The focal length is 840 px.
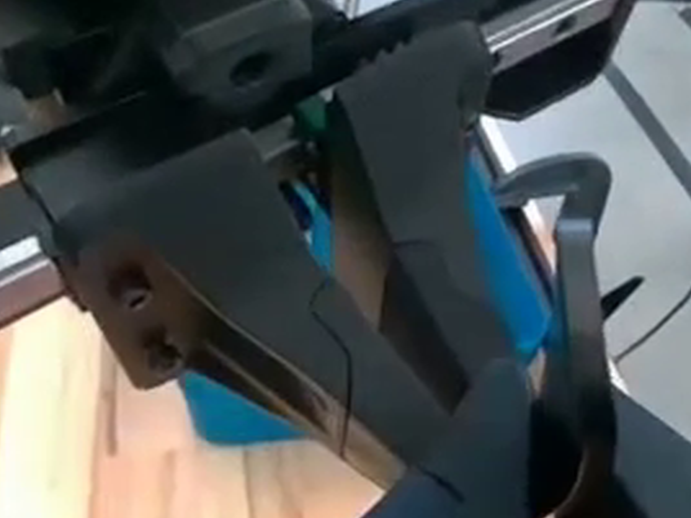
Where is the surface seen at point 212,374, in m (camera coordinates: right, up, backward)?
(-0.022, -0.020, -0.150)

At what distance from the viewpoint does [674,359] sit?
1.612 meters

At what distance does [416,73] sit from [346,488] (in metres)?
0.322

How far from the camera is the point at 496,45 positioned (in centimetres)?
15.6

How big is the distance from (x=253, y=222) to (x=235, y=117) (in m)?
0.023

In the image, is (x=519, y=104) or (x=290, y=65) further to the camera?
(x=519, y=104)

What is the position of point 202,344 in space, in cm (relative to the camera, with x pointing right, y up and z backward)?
(-2.2, -1.3, -13.8)

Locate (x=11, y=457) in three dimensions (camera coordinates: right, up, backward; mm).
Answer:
(-156, -94, -424)

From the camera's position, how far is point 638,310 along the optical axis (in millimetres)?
1704

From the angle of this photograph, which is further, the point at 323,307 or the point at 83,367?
the point at 83,367

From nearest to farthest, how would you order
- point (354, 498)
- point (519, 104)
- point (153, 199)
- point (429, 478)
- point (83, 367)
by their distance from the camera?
point (429, 478) < point (153, 199) < point (519, 104) < point (354, 498) < point (83, 367)

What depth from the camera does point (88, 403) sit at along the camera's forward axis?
45.0cm

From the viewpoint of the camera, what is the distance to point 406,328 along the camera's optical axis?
13.3 centimetres

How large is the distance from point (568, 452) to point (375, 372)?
0.040m

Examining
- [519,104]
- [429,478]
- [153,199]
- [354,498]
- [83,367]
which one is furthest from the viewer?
[83,367]

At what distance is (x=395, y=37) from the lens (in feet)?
0.480

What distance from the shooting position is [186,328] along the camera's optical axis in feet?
0.447

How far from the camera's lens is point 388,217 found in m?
0.128

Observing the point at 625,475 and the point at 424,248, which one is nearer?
the point at 625,475

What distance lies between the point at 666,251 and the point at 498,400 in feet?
6.270

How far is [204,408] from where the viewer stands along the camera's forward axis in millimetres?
412

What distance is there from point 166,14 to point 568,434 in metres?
0.085

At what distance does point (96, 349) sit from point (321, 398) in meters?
0.376
